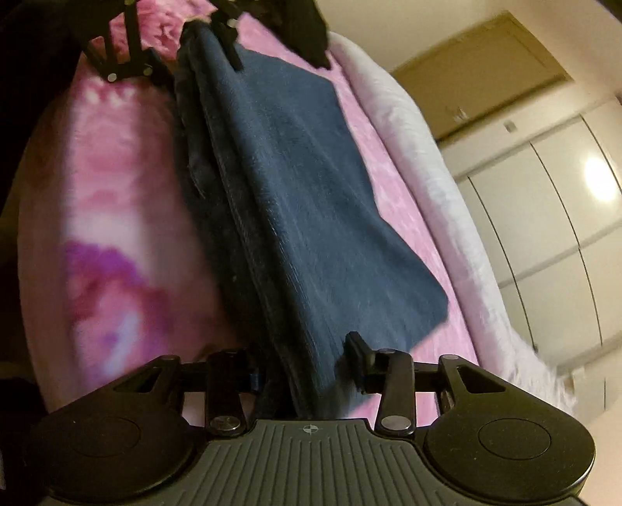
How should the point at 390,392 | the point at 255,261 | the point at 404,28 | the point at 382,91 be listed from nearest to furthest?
the point at 390,392 < the point at 255,261 < the point at 382,91 < the point at 404,28

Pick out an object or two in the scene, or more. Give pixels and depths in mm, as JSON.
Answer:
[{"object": "soft whitish quilt", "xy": [435, 187], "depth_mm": 772}]

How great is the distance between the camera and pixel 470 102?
1758mm

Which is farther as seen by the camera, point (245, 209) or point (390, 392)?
point (245, 209)

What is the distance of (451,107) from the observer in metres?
1.86

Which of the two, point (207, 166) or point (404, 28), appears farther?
point (404, 28)

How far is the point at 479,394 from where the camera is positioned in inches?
2.43

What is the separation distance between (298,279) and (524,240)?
2290mm

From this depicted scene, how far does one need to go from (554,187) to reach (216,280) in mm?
2400

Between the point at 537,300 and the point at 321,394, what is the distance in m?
2.33

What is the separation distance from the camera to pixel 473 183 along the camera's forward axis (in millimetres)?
1926

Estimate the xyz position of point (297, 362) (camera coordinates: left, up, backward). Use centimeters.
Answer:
(0.6, -3.6, -10.8)

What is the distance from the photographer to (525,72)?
4.619 ft

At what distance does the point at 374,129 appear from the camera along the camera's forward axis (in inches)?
32.45

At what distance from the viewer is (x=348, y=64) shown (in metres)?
0.84

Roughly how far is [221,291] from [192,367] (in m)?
0.07

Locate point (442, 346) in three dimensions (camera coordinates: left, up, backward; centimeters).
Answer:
(-24.3, -14.4, -50.0)

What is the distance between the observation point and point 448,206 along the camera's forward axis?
0.76m
